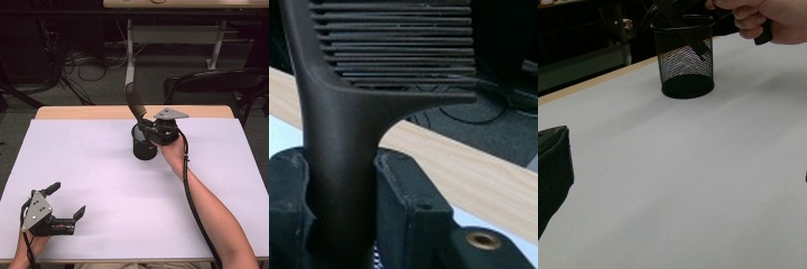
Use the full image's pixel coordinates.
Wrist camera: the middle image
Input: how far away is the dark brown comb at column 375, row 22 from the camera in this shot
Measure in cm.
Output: Approximately 10.2 centimetres
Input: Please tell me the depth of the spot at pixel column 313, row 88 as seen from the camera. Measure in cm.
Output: Approximately 9.5 centimetres
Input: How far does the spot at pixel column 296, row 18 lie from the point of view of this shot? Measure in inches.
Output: Approximately 3.8 inches
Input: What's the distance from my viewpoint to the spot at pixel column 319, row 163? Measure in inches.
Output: Approximately 3.8 inches
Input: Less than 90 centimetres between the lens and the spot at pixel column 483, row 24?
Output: Nope
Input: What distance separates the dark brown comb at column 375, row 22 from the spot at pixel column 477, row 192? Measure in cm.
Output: Approximately 23.0 centimetres
